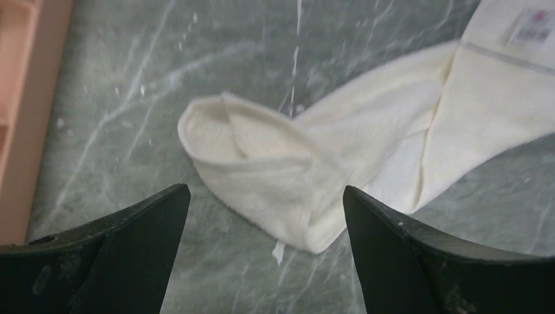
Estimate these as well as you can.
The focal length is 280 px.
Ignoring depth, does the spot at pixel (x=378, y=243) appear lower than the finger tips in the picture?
Yes.
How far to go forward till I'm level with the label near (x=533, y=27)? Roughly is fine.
The label near (x=533, y=27) is 199 millimeters ahead.
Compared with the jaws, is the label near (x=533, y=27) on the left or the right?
The answer is right.
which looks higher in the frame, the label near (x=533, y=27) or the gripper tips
In the frame, the label near (x=533, y=27) appears higher than the gripper tips.
